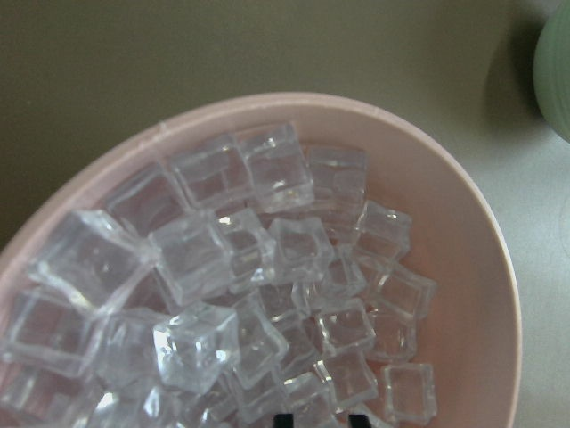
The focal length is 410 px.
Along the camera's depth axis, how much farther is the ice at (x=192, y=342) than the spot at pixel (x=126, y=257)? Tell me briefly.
2.3cm, approximately.
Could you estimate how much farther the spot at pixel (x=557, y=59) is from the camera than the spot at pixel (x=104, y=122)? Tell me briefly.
Around 9.5cm, I think.
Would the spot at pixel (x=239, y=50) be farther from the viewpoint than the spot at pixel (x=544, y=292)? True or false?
false
